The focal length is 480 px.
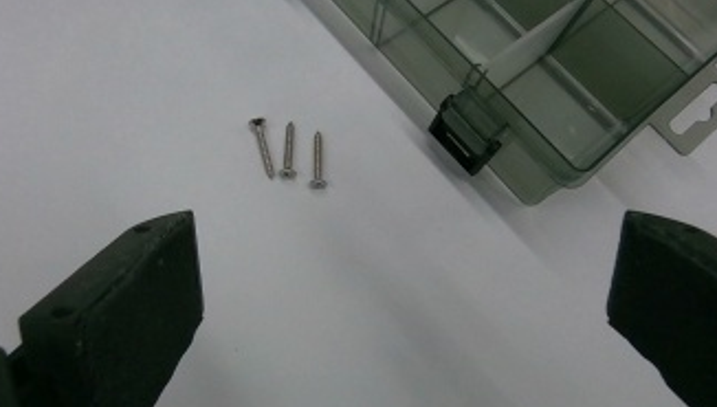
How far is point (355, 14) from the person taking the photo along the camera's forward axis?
203 millimetres

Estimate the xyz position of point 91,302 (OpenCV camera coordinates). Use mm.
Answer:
(-35, 13, 63)

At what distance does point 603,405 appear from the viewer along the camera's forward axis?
169mm

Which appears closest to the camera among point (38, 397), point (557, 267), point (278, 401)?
point (38, 397)

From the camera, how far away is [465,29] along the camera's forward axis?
215 mm

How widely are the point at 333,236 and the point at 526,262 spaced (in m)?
0.075

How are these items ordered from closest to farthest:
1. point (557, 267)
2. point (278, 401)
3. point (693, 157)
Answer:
point (278, 401) < point (557, 267) < point (693, 157)

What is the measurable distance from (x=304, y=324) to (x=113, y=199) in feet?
0.277

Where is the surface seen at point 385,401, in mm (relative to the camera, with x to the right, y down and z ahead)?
(9, 68, 163)

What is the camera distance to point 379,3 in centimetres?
18.1

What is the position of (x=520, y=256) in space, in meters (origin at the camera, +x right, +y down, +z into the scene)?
(0.062, 0.020, 0.184)

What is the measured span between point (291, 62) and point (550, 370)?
0.158 metres

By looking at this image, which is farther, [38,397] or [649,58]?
[649,58]

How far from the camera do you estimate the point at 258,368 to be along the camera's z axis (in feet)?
0.533

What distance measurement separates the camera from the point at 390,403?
0.534ft

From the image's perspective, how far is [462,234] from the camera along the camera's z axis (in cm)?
18.5

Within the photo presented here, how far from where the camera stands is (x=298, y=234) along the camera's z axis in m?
0.179

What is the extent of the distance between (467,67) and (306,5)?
0.089 metres

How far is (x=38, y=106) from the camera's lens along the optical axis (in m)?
0.185

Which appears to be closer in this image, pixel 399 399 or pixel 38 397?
pixel 38 397

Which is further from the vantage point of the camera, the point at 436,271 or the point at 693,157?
the point at 693,157

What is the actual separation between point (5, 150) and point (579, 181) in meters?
0.206

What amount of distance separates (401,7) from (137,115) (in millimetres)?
110
